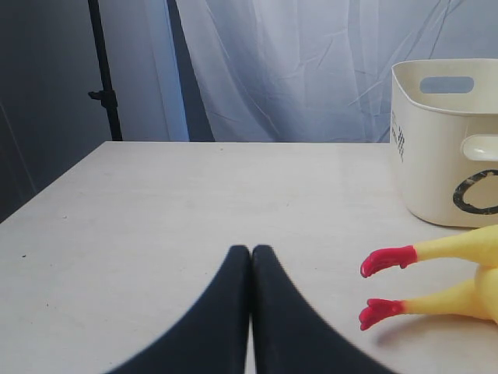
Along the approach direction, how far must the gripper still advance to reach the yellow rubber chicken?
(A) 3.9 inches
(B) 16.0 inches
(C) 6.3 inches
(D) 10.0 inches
C
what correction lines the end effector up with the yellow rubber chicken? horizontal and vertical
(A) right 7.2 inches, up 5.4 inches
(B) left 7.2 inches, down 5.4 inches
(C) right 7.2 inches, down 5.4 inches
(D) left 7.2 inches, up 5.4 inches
C
